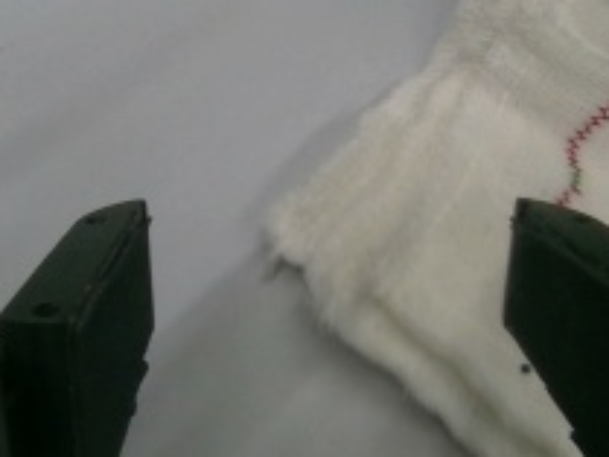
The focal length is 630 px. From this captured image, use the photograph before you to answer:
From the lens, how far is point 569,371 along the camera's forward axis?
0.087 metres

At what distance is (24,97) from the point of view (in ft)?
0.509

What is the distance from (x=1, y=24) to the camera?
0.164 m

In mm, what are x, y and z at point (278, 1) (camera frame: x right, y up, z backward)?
(-8, 67, -184)

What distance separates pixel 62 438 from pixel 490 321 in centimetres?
8.6

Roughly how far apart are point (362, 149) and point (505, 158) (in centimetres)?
3.4

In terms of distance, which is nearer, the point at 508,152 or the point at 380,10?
the point at 508,152

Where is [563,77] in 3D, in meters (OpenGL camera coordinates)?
(0.065, 0.038, -0.162)

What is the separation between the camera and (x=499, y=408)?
13.1 centimetres

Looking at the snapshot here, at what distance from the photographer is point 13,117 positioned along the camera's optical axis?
152 millimetres

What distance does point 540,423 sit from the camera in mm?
126

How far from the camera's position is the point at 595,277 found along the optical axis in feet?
0.263

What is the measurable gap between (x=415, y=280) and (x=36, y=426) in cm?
8.4

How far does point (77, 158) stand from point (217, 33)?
0.054m

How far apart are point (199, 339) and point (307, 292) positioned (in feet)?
0.087

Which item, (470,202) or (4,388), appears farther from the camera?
(470,202)

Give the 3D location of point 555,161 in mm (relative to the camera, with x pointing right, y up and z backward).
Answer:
(59, 16, -154)

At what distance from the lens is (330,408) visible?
0.134 metres

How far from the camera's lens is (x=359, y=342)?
0.136 metres

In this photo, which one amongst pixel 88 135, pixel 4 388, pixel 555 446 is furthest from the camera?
pixel 88 135

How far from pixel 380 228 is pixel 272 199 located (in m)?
0.028

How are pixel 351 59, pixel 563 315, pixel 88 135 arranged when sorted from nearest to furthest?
pixel 563 315 → pixel 88 135 → pixel 351 59

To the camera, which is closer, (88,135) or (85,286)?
(85,286)
